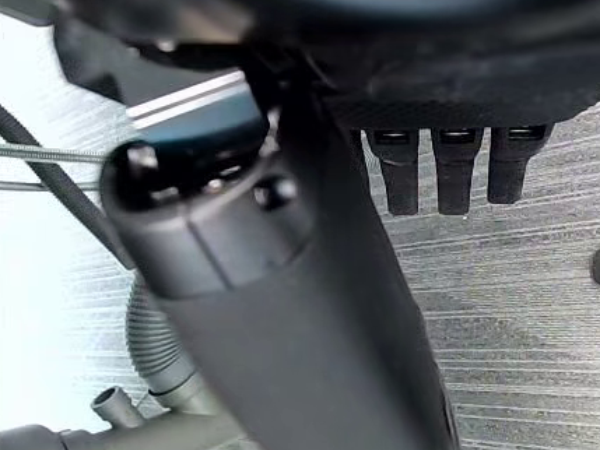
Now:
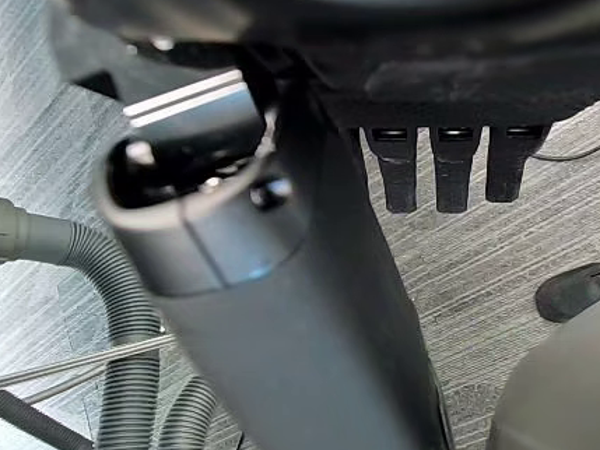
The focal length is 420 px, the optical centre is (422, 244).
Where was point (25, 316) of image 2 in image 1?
[81, 112]
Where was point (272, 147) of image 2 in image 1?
on the gripper
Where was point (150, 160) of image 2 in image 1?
on the gripper
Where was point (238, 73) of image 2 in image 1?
on the gripper
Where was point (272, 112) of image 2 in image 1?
on the gripper
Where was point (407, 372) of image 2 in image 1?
on the gripper
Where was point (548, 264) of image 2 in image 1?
out of view
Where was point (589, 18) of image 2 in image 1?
on the gripper
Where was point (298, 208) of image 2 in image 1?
on the gripper
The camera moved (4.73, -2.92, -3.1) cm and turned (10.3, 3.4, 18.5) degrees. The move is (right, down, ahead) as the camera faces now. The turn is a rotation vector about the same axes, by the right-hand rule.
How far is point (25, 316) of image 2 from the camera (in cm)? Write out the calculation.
In image 1: (81, 112)
Lens distortion: small
Corrected for the turn = (81, 112) rotated by (-10.3, -3.4, -18.5) degrees = (31, 307)
Parallax in y = 307 - 316 = -9 px, too small to triangulate
Estimated depth ≈ 111.7 cm
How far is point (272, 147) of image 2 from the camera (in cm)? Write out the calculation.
In image 1: it moves with the camera, so can't triangulate
Estimated depth ≈ 4.8 cm
